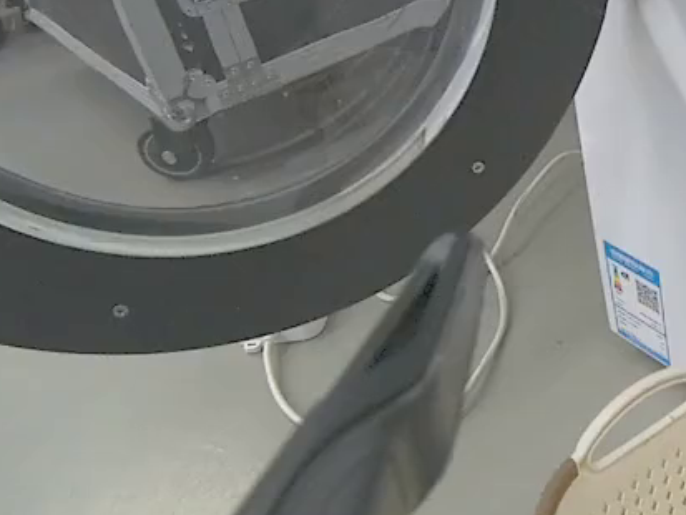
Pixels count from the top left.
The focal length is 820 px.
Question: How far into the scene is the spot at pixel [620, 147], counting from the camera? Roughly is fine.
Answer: Looking through the camera, the spot at pixel [620, 147] is about 0.59 meters away.

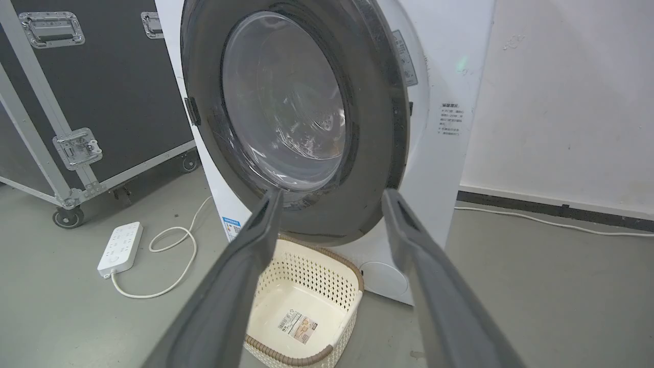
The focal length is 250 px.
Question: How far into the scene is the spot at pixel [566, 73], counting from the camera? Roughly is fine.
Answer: Looking through the camera, the spot at pixel [566, 73] is about 0.67 meters away.

